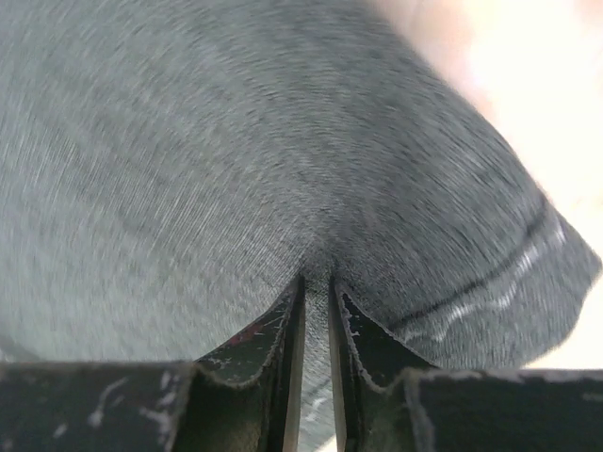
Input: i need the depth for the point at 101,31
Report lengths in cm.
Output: About 13.0cm.
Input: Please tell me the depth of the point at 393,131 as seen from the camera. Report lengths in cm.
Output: I'd say 11.8cm.
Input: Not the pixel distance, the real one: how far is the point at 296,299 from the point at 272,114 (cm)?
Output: It's about 5.6cm.
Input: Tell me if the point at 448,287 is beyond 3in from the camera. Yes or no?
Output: yes
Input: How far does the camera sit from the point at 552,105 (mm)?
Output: Maybe 107mm.
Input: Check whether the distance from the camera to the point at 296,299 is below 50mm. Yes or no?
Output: no
